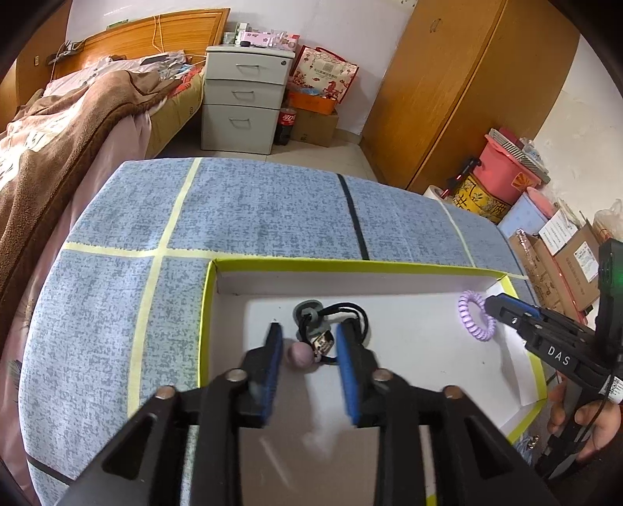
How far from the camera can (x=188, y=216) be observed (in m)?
0.168

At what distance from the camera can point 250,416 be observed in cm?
6.4

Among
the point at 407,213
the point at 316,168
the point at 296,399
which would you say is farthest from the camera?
the point at 316,168

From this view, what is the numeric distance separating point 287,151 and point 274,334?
1338 millimetres

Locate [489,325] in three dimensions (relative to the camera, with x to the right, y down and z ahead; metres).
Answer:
(0.176, 0.056, 0.178)

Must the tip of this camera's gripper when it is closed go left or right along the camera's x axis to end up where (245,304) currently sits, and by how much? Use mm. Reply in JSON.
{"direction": "left", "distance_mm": 37}

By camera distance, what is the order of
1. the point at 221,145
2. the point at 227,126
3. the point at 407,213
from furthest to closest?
the point at 221,145, the point at 227,126, the point at 407,213

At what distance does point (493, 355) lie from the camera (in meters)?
0.165

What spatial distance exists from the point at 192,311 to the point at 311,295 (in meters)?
0.075

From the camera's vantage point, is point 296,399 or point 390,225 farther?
point 390,225

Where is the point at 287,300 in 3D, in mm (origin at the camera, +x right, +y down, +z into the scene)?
(-12, 20, 148)

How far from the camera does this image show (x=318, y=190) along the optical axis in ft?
0.738

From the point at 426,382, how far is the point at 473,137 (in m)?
1.055

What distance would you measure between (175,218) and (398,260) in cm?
19.0

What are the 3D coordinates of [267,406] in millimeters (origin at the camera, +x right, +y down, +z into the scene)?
(-13, 46, 69)

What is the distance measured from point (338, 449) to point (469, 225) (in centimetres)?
32.4

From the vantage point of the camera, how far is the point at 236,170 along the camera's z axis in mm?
215

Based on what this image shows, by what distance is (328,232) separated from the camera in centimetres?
19.6

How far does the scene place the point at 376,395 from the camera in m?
0.072

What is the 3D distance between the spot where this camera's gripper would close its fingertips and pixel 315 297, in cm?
2.9

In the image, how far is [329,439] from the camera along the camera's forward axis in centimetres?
10.5

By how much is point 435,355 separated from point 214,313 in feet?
0.505

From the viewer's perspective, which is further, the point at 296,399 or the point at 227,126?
the point at 227,126

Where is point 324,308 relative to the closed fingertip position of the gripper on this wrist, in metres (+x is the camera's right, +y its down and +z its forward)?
(0.011, -0.009, 0.021)

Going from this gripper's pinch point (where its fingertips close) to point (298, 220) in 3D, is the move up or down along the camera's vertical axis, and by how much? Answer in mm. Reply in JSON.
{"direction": "up", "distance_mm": 74}

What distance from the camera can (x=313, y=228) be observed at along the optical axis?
7.63 inches
